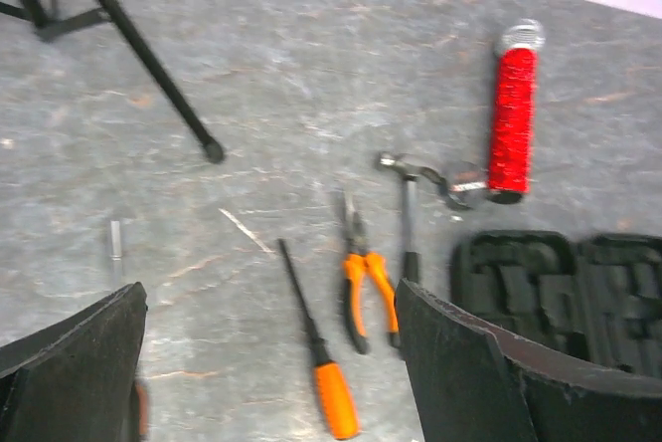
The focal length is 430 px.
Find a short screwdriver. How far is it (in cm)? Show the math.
Pixel: (333, 390)
Opposite edges: (278, 241), (349, 438)
Span in pixels = √((349 - 278)² + (438 - 241)²) = 209 px
True span ≈ 18.5 cm
Distance from the camera = focal length · true span / span in pixels = 430 · 18.5 / 209 = 38.1 cm
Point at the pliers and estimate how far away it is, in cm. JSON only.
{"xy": [365, 263], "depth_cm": 41.7}
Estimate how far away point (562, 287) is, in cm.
44.6
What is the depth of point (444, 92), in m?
0.507
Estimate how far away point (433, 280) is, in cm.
44.4
